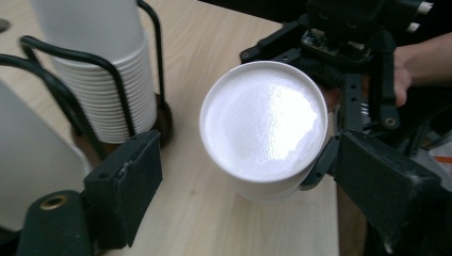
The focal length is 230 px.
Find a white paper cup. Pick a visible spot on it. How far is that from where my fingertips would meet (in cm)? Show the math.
Where the fingertips would meet: at (247, 141), depth ≈ 11.2 cm
White paper cup: at (264, 117), depth ≈ 10.1 cm
Forward = object depth - fingertip depth = 10.1 - 11.2 = -1.1 cm
Right of the fingertips ≈ 0.7 cm
Down from the fingertips ≈ -1.1 cm
Straight-line distance = √(forward² + right² + down²) = √((-1.1)² + 0.7² + (-1.1)²) = 1.7 cm
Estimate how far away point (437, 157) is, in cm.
116.4
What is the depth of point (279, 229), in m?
0.221
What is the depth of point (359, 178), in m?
0.077
